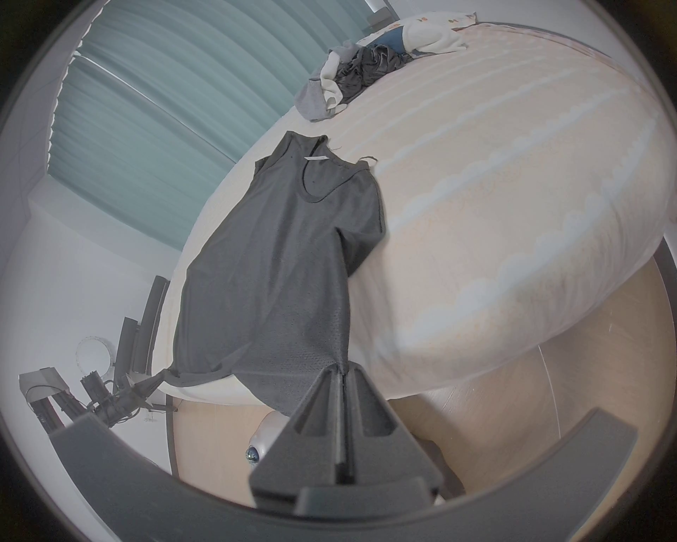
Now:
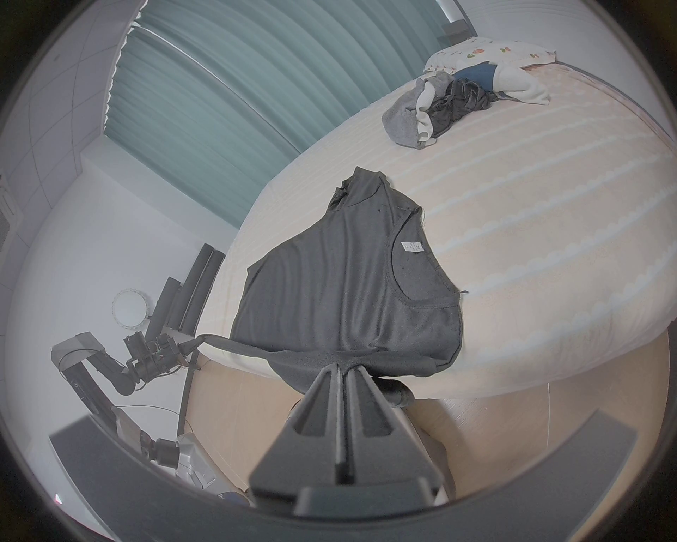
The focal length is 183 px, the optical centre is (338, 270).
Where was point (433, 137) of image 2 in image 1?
[343, 102]
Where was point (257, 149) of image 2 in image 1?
[194, 166]
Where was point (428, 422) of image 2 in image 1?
[411, 419]
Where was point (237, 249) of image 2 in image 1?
[178, 269]
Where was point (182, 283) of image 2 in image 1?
[139, 321]
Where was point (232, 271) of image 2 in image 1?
[174, 294]
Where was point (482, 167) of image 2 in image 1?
[392, 107]
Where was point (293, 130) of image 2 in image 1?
[227, 141]
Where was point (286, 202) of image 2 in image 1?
[216, 210]
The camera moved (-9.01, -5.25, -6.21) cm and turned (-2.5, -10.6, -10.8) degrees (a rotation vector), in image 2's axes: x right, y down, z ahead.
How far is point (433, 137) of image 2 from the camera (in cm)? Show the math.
Match in image 1: (343, 102)
Lens distortion: too large to triangulate
Depth by eye ~ 35.8 cm
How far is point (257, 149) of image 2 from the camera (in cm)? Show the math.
Match in image 1: (194, 166)
Lens distortion: too large to triangulate
Depth by eye ~ 155.4 cm
